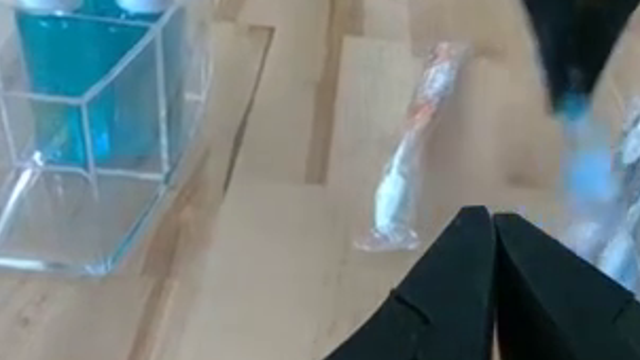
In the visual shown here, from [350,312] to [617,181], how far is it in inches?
6.85

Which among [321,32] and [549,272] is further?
[321,32]

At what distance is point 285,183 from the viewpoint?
1.107 feet

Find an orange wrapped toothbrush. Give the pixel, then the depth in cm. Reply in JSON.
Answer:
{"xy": [407, 155], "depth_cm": 35.9}

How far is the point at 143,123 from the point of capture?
0.30m

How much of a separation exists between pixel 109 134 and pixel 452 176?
0.536 feet

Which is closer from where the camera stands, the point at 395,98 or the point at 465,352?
the point at 465,352

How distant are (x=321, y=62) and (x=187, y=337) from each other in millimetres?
222

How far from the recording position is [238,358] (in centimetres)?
25.5

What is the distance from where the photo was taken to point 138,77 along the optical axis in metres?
0.28

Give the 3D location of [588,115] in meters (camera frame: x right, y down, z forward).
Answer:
(0.166, -0.039, 0.405)

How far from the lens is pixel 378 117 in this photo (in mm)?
392

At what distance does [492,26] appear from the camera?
19.72 inches

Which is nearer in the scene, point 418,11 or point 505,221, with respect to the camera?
point 505,221

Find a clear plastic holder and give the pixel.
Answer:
(64, 134)

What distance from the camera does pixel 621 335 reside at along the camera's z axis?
0.06 m

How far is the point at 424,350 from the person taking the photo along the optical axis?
64 mm

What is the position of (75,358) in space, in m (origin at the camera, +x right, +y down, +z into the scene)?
(-0.080, 0.059, 0.252)

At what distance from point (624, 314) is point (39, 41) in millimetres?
263
